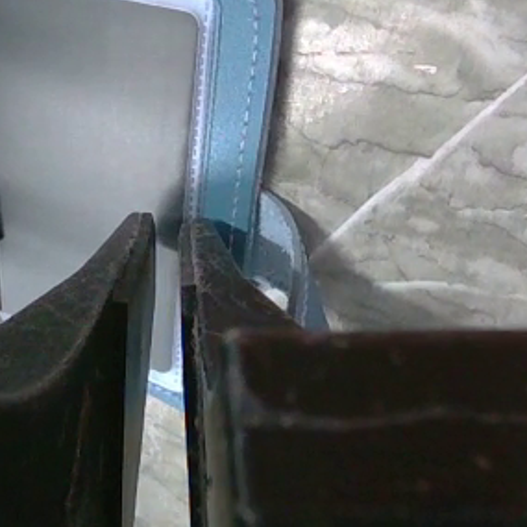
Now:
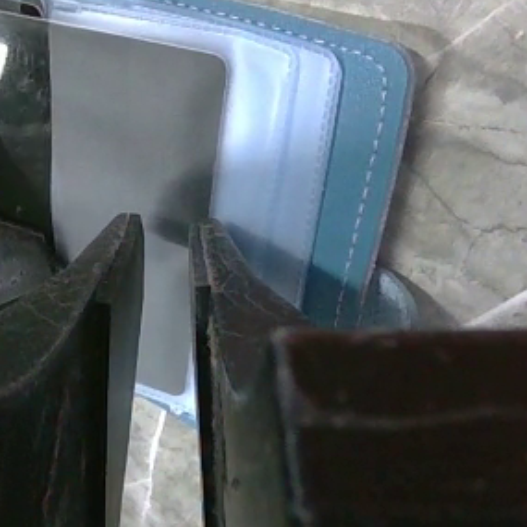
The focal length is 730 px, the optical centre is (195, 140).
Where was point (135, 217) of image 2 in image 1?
moved
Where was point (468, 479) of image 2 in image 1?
on the gripper
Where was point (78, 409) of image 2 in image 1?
on the gripper
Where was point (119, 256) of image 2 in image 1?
on the gripper
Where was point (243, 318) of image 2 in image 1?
on the gripper
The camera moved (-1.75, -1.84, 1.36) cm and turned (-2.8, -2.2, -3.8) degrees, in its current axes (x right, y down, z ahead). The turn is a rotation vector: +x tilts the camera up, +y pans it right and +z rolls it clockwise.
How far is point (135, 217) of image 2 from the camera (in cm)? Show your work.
In image 1: it moved, so can't triangulate
Estimated depth ≈ 14.4 cm
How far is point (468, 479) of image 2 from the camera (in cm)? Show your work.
In image 1: it moves with the camera, so can't triangulate
Estimated depth ≈ 3.1 cm
